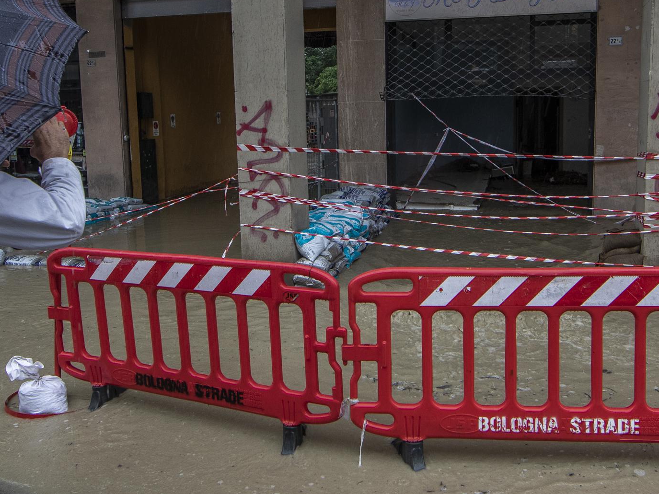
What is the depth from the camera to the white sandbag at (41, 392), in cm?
435.9
